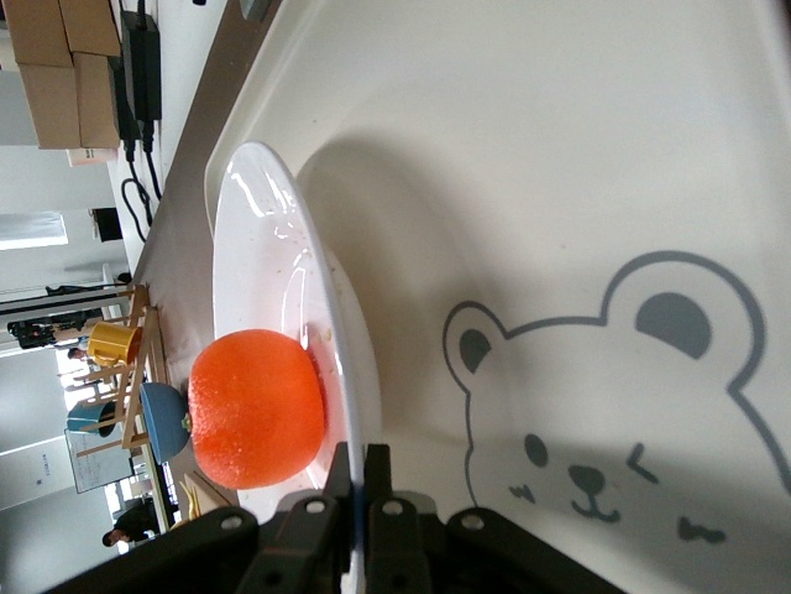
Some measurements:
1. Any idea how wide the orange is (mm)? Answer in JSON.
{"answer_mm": 56}
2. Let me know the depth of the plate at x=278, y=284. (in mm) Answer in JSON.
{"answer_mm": 254}
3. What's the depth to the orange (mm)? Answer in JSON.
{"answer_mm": 199}
